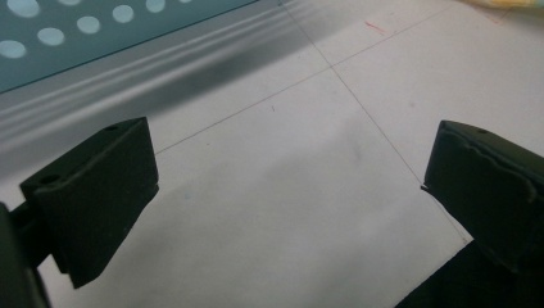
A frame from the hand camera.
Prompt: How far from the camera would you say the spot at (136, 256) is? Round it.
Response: 4in

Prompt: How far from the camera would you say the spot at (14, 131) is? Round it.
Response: 5in

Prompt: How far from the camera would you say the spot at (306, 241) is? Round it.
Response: 5in

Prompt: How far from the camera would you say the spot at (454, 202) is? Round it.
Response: 3in

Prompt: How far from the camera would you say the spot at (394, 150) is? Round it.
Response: 6in

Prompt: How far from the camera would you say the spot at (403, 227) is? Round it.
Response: 5in

